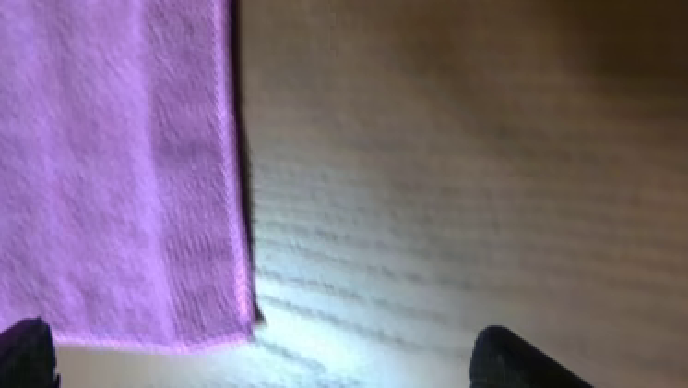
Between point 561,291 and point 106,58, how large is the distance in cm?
14.9

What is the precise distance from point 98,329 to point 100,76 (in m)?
0.088

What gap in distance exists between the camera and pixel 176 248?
18.7 cm

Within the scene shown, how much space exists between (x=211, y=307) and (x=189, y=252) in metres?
0.019

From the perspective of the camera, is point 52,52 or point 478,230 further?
point 52,52

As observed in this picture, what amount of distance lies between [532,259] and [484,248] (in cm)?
1.2

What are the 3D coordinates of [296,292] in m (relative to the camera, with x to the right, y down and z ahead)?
(-0.015, 0.029, 0.182)

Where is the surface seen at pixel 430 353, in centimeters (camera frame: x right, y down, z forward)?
(2.3, 4.4, 17.5)

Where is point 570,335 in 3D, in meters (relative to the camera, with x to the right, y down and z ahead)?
(0.057, 0.036, 0.165)

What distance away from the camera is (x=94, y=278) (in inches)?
7.85

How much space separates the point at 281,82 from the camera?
0.557ft

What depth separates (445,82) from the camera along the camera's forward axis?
15.9 cm

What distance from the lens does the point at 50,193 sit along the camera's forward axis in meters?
0.197

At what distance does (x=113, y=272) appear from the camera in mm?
197

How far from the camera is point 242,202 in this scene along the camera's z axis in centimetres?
18.0

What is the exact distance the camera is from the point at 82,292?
0.663ft

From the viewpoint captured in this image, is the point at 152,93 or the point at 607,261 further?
the point at 152,93

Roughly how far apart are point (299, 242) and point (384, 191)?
1.18 inches

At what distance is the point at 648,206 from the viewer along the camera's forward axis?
154 millimetres

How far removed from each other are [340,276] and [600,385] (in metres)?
0.071
